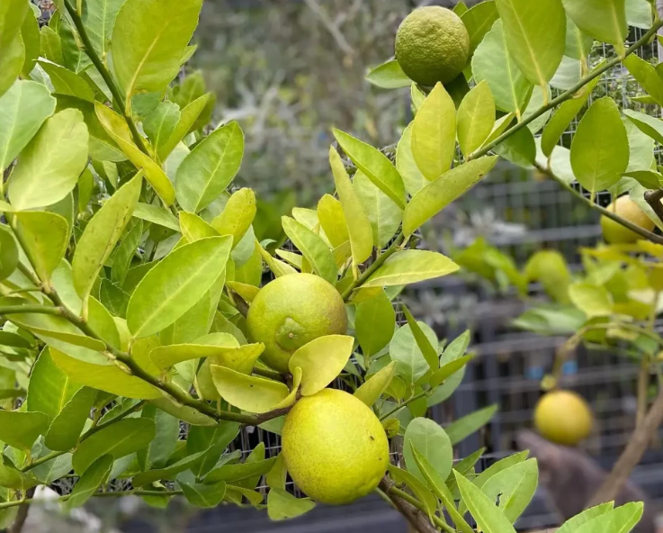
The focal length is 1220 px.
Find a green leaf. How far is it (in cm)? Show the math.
Pixel: (103, 235)
Opposite edges: (76, 289), (138, 172)
Size in the image = sqrt((138 - 76)^2 + (289 - 172)^2) = 132 px
True size ≈ 6.7 cm
Distance = focal length * true size / size in the image = 1220 * 6.7 / 132 = 61.9 cm
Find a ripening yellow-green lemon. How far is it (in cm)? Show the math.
Pixel: (335, 447)
Opposite edges: (310, 396), (357, 497)
Size in the image = sqrt((357 - 310)^2 + (497 - 396)^2) = 111 px
True size ≈ 6.3 cm
Distance = focal length * true size / size in the image = 1220 * 6.3 / 111 = 69.2 cm
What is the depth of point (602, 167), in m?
0.86
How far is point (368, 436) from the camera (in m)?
0.70
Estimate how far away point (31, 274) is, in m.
0.62
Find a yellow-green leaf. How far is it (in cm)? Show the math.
Pixel: (434, 133)
Opposite edges: (430, 180), (439, 83)
Size in the image = sqrt((439 - 430)^2 + (180 - 83)^2) = 97 px
True size ≈ 5.7 cm
Distance = focal length * true size / size in the image = 1220 * 5.7 / 97 = 71.7 cm
